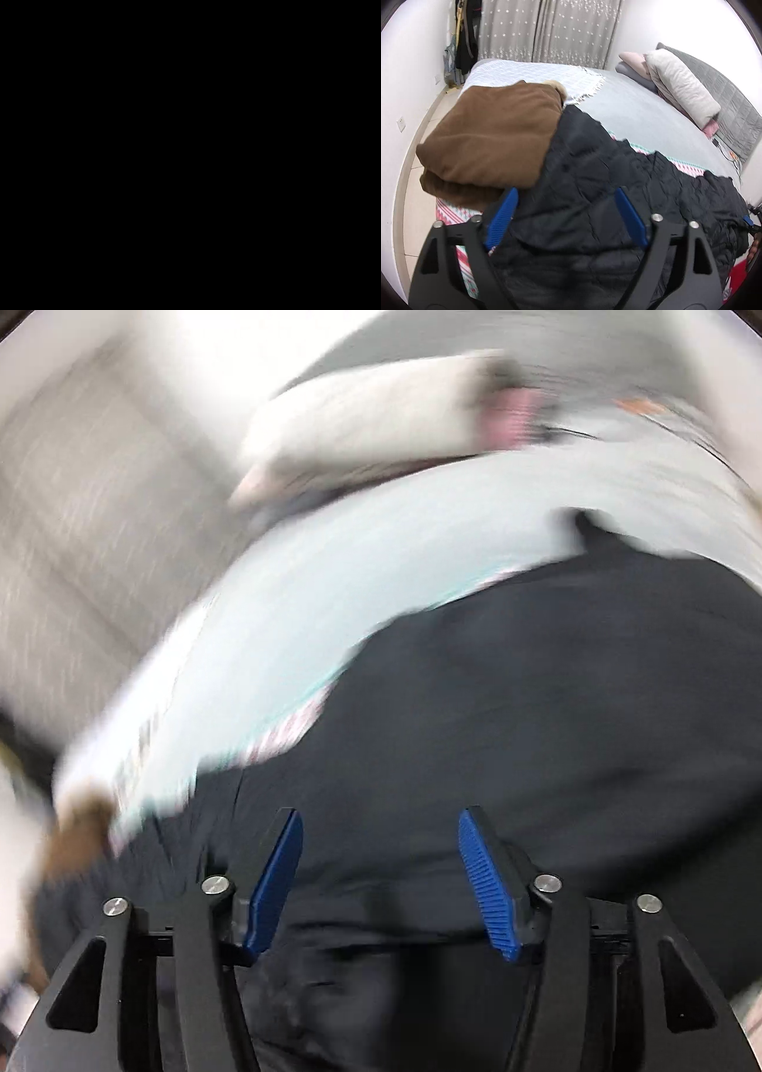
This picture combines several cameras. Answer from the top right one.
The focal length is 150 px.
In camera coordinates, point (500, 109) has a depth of 29 cm.
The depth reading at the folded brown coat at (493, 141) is 22 cm.
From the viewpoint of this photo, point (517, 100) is 31 cm away.
